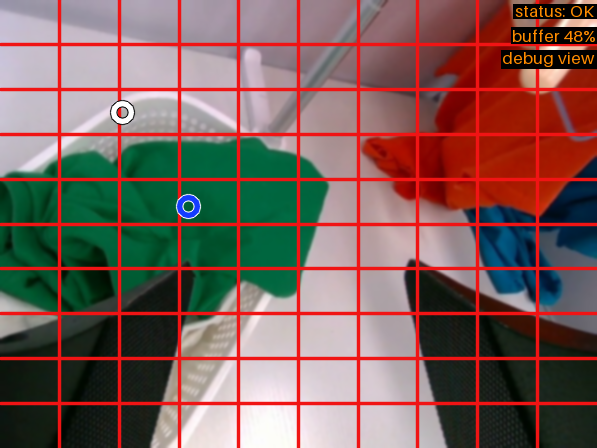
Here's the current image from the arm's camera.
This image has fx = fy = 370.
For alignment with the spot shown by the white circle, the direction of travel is left.
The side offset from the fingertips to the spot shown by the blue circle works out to 10.5 cm to the left.
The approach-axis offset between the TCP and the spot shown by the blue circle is 15.2 cm.
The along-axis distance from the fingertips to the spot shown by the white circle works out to 25.2 cm.
